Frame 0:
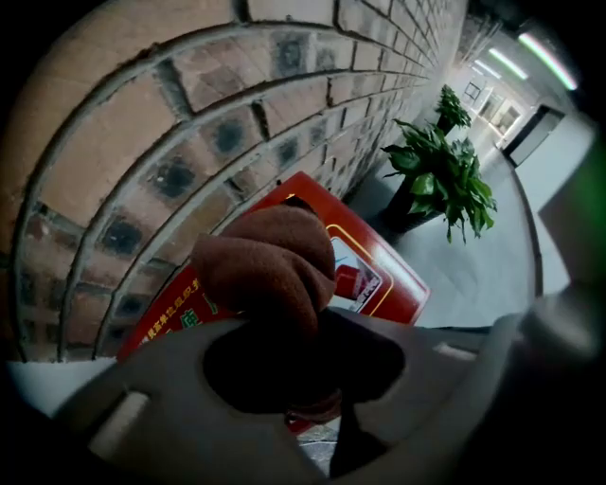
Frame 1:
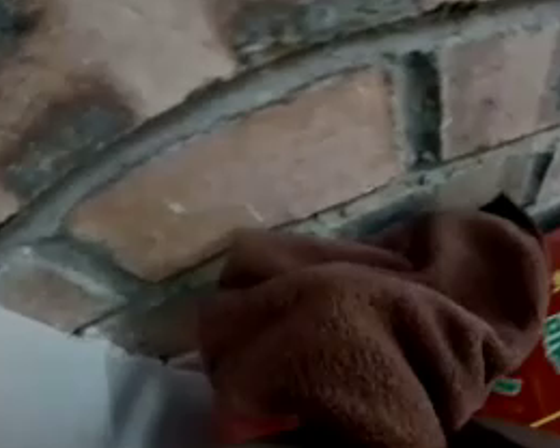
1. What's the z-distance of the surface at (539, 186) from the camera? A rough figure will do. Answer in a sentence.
It's roughly 13 cm from the lens.
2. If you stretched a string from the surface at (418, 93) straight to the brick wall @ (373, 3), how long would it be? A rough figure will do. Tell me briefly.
3 cm or so.
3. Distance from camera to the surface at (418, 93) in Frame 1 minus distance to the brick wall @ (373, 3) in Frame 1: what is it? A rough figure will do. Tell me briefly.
Estimated 2 cm.
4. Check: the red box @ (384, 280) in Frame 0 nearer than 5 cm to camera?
no
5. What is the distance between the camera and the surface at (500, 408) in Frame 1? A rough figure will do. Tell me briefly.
8 cm.
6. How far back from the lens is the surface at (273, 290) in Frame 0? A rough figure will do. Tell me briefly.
8 cm, roughly.
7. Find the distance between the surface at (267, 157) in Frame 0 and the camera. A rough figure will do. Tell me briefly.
Approximately 17 cm.
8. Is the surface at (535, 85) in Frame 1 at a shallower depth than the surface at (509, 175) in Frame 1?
yes
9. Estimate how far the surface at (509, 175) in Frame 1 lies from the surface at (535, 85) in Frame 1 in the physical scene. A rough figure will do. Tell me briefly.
Close to 5 cm.
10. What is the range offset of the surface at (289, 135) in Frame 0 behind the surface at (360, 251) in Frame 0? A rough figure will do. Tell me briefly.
Something like 4 cm.
